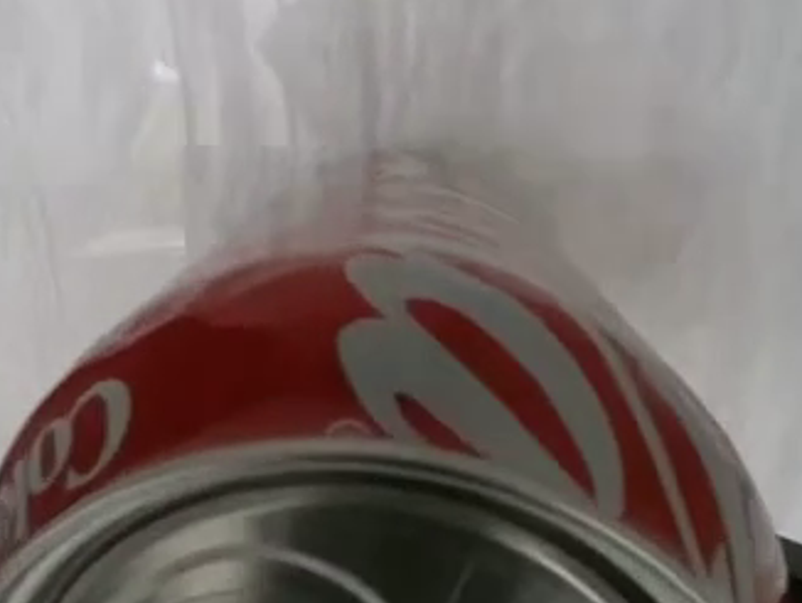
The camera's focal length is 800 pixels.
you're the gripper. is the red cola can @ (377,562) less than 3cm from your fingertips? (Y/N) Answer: N
